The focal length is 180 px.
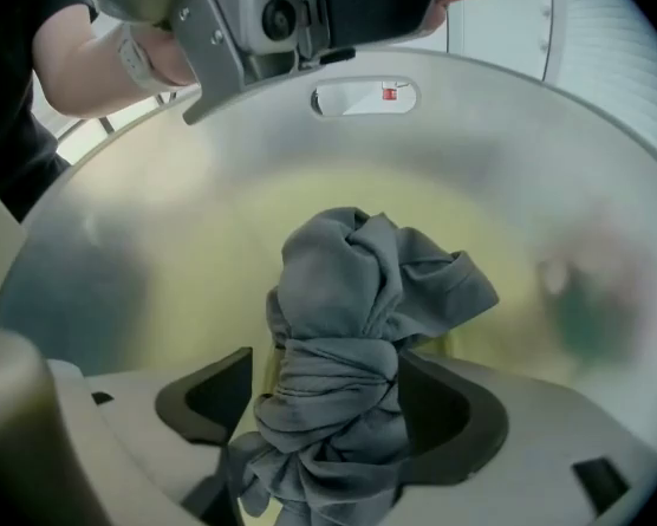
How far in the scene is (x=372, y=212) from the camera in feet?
1.034

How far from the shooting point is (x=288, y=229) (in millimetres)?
324

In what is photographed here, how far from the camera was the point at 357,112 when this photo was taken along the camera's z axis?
1.888ft

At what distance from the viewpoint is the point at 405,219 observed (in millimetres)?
297

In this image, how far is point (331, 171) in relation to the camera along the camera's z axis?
0.400 meters
